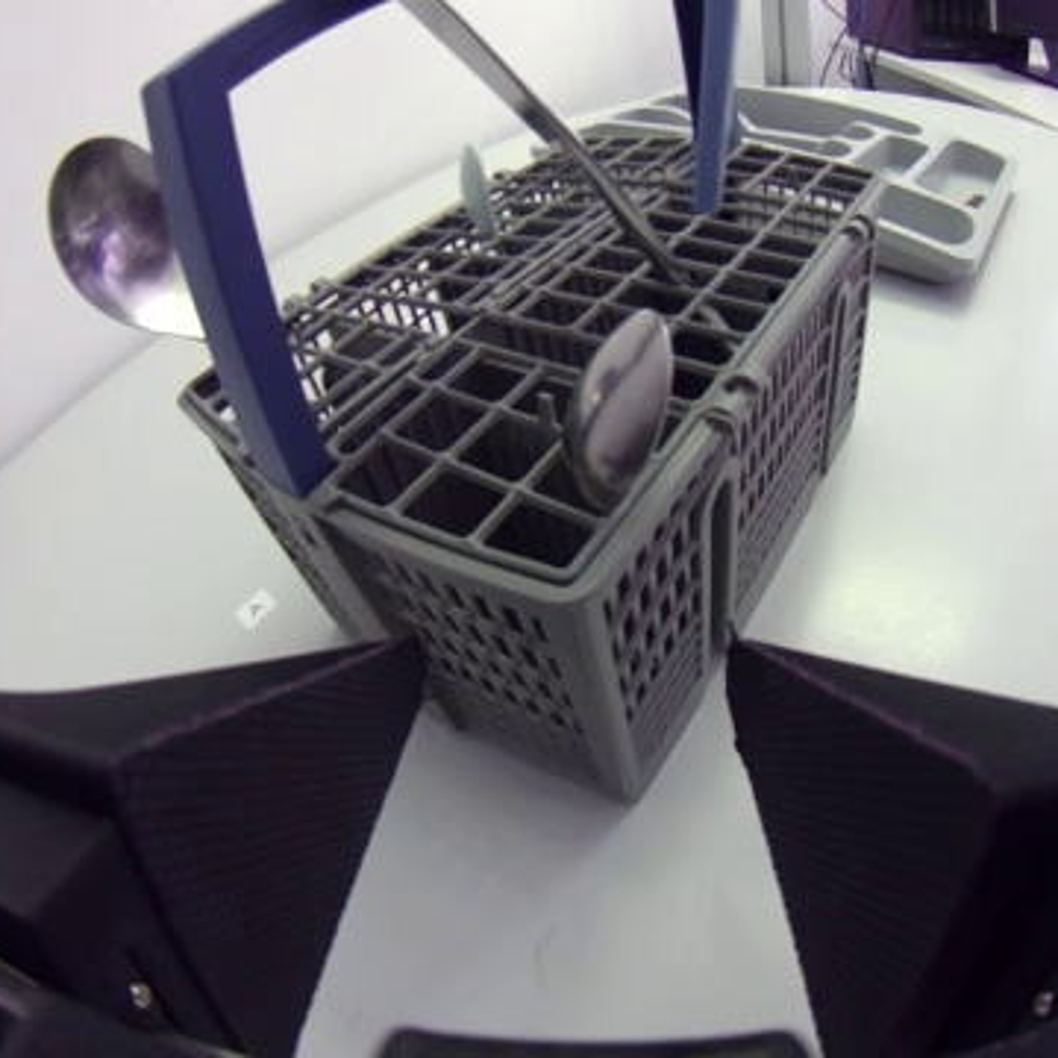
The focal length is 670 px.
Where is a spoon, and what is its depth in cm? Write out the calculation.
Position in the image: (621, 398)
Opposite edges: (582, 489), (660, 314)
Size in pixels = sqrt((660 - 582)^2 + (489 - 314)^2) = 192 px
True size: about 3.3 cm
Depth = focal length * true size / size in pixels = 670 * 3.3 / 192 = 11.5 cm
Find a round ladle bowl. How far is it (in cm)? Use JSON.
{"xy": [116, 218], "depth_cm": 12.9}
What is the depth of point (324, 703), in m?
0.073
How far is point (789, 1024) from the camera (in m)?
0.131
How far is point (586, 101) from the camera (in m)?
0.868
